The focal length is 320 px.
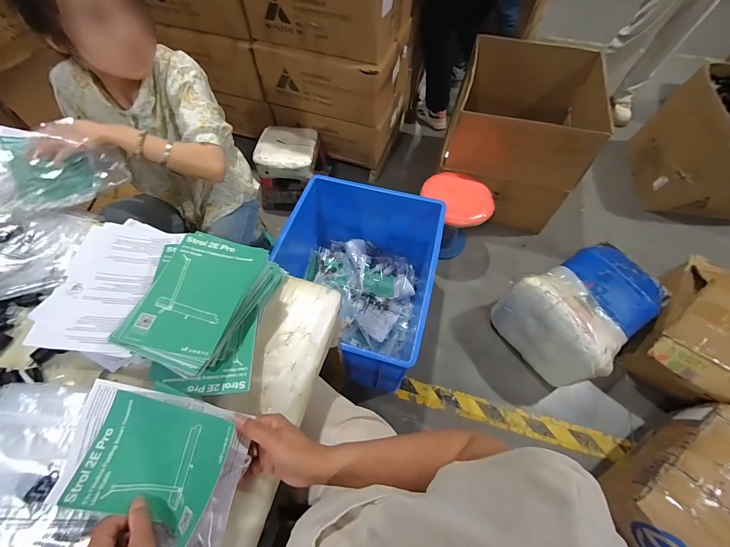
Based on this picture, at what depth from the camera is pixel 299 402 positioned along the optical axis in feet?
1.538

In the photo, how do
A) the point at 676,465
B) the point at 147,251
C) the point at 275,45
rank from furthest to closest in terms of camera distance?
the point at 275,45, the point at 676,465, the point at 147,251

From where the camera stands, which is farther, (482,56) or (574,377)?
(482,56)

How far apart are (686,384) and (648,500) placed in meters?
0.437

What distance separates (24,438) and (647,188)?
2.279 metres

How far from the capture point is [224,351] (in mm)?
438

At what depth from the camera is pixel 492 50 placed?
148.6 cm

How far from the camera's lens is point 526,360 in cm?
118.9

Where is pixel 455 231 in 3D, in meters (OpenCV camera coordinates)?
(0.398, -0.185, 1.405)

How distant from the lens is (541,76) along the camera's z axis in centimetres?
149.8

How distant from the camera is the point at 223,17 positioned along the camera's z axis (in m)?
1.196

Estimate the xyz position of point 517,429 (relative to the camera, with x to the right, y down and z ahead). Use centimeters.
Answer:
(53.6, 54.9, 112.0)

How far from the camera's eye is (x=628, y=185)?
1731 mm

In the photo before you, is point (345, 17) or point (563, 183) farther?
point (563, 183)

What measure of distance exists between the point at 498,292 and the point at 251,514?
3.822 ft

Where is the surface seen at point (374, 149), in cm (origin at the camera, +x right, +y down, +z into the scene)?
(4.3, -56.5, 145.4)

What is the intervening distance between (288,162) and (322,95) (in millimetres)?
312

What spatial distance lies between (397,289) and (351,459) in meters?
0.897

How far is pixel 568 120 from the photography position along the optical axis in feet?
4.929

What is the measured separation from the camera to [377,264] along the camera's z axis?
51.31 inches

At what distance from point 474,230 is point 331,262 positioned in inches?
27.09

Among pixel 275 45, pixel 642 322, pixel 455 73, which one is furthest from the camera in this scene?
pixel 455 73

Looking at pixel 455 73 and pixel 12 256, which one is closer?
pixel 12 256
